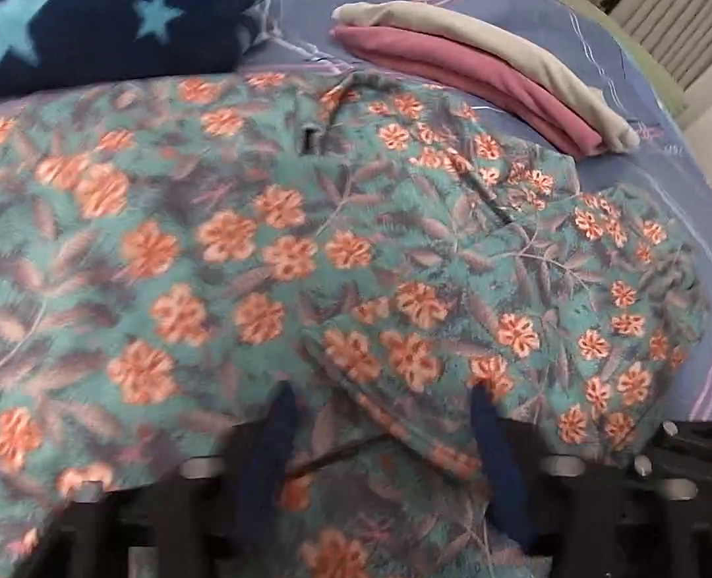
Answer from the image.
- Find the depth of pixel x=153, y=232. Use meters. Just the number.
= 0.123
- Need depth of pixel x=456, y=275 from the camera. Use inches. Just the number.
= 6.5
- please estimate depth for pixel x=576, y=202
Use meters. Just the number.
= 0.215
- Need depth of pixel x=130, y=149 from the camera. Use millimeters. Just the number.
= 129
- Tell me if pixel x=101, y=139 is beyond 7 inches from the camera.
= no
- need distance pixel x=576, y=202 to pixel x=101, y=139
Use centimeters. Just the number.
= 24.7
